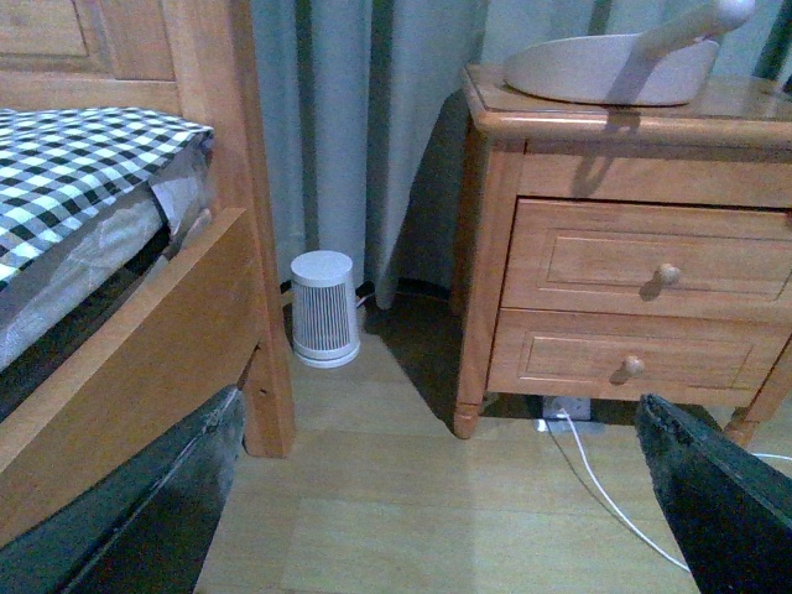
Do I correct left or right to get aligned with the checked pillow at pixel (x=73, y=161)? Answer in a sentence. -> In this image, the checked pillow at pixel (x=73, y=161) sits on the gripper's left.
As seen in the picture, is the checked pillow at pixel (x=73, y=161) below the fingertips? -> No.
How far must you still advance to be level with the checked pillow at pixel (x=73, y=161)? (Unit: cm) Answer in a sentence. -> To be level with the checked pillow at pixel (x=73, y=161), the gripper must still advance 25.6 cm.
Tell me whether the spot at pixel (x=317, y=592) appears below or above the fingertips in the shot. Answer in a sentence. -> The spot at pixel (x=317, y=592) appears below the fingertips in the shot.
